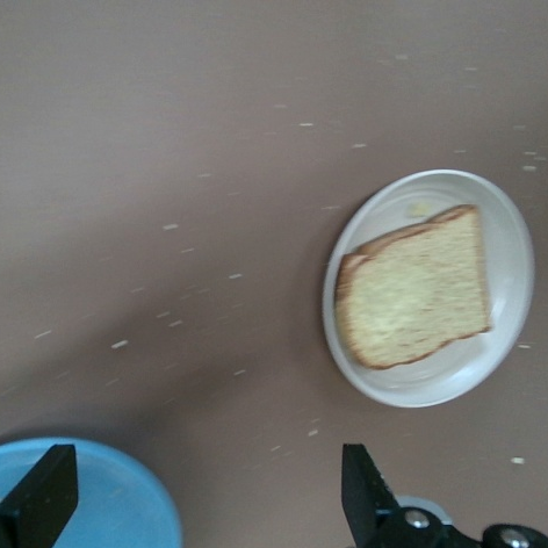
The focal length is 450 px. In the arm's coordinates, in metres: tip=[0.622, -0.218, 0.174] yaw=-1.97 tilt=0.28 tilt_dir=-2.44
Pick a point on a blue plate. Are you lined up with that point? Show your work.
Blue plate: pixel (125, 517)
Spot straight below the gripper: (165, 318)
Offset right in the image: about -0.040 m
Offset up in the image: about -0.154 m
Image right, in the arm's axes = (cos(yaw), sin(yaw)) = (cos(-1.97), sin(-1.97)) = (-0.389, -0.921)
Image up, in the arm's axes = (-sin(yaw), cos(yaw)) = (0.921, -0.389)
Move = offset right * image right + offset up * image up = -0.040 * (-0.389, -0.921) + (-0.154) * (0.921, -0.389) = (-0.126, 0.097) m
Goal = tip + move = (0.622, -0.218) + (-0.126, 0.097) = (0.496, -0.121) m
Distance to move = sqrt((-0.126)^2 + 0.097^2) = 0.159 m
Lined up (within 0.02 m)? 0.159 >= 0.02, so no
